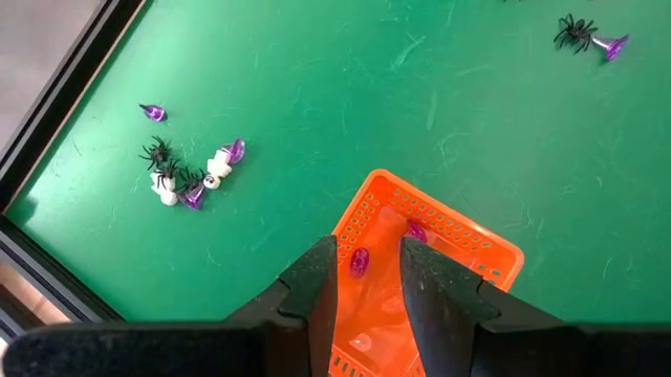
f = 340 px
From the fingertips, the nearer of the orange perforated plastic tray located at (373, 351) and the tiny black plastic spider located at (577, 31) is the orange perforated plastic tray.
The small purple trinket located at (360, 261) lies ahead of the gripper tips, along the gripper axis, by 14.5 cm.
